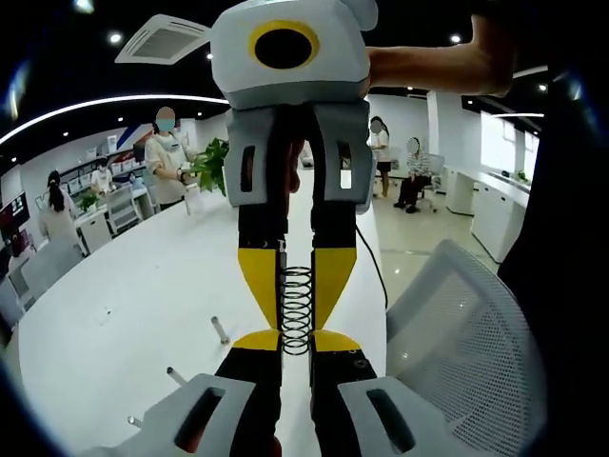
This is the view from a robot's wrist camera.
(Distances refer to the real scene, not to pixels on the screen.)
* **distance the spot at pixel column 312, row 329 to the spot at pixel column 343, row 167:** 89 mm
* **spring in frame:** yes
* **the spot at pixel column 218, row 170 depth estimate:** 686 mm
